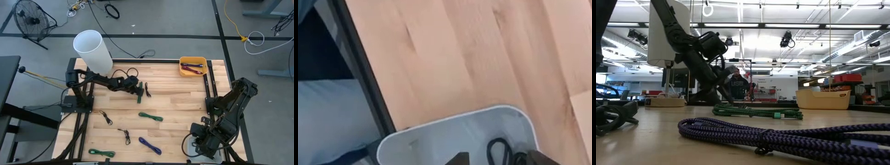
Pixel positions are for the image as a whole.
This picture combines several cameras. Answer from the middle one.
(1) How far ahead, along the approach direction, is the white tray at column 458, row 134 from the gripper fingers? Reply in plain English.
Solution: 0.187 m in the pointing direction.
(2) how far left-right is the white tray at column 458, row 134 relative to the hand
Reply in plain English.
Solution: Probably 0.028 m to the left.
